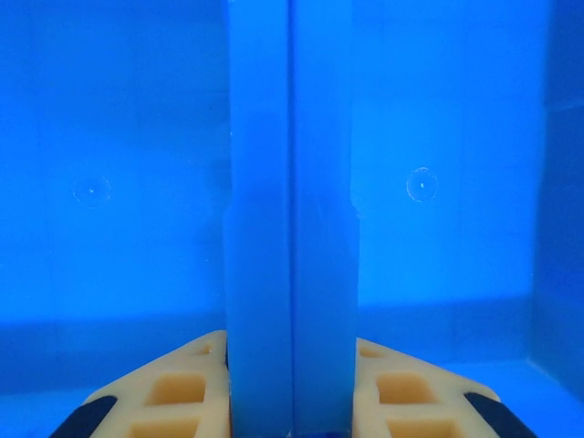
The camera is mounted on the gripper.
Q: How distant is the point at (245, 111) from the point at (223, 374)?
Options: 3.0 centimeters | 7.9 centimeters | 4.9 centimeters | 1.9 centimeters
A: 4.9 centimeters
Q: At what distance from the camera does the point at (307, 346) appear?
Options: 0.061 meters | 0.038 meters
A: 0.061 meters
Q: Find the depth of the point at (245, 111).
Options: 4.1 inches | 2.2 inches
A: 2.2 inches
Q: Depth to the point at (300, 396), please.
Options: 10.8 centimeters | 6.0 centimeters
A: 6.0 centimeters
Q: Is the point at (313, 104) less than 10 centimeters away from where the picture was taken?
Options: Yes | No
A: Yes
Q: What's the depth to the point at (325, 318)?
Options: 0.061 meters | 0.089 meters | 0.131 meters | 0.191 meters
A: 0.061 meters
